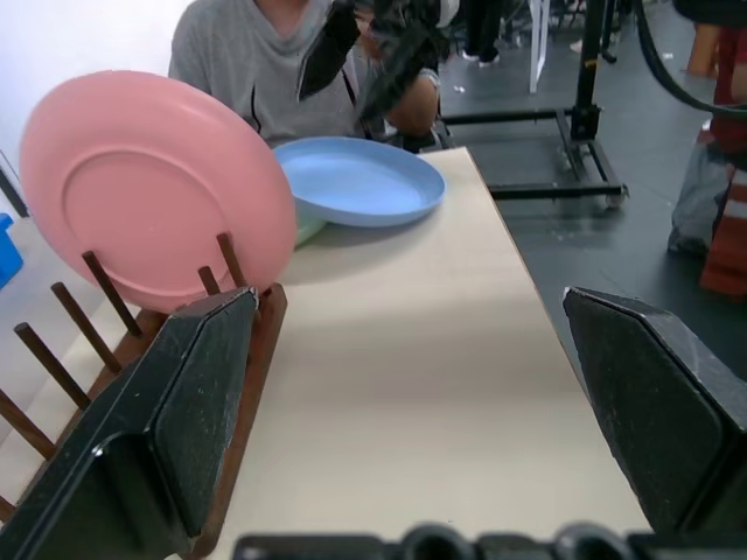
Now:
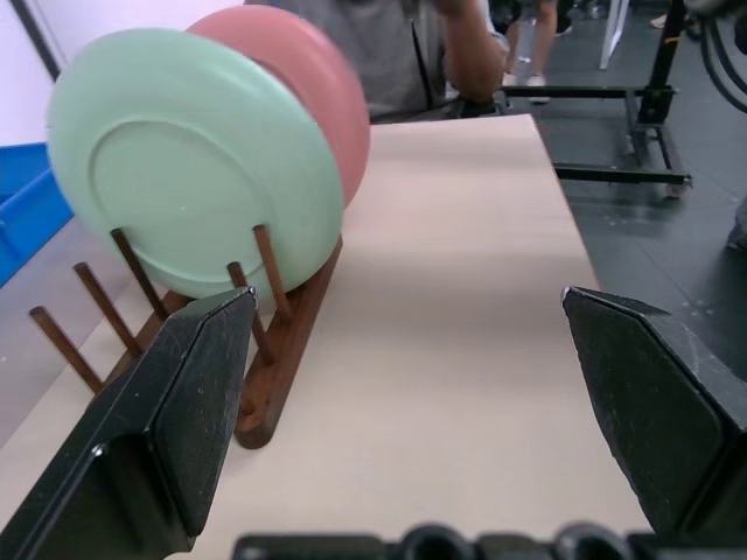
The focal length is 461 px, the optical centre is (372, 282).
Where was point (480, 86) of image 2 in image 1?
[417, 122]
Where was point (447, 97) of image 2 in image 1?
[387, 133]
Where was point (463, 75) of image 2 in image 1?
[399, 113]
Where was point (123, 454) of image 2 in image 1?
on the gripper
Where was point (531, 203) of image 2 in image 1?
[472, 237]
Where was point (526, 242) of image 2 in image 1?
[471, 278]
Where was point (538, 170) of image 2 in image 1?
[476, 203]
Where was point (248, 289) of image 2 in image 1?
on the gripper
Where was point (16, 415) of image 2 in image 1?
out of view
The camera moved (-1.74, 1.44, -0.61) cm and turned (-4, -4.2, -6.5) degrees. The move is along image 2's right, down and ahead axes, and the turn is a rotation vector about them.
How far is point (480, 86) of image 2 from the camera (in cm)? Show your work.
Match in image 1: (417, 122)
Lens distortion: small
With the camera's turn undone = (417, 122) rotated by (4, 4.2, 6.5) degrees = (474, 91)
Disparity in x = 474 - 480 = -6 px, too small to triangulate
Depth by eye ≈ 91.6 cm
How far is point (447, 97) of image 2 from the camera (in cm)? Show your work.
Match in image 1: (387, 133)
Lens distortion: small
With the camera's turn undone = (387, 133) rotated by (4, 4.2, 6.5) degrees = (441, 100)
Disparity in x = 441 - 447 = -6 px, too small to triangulate
Depth by eye ≈ 94.8 cm
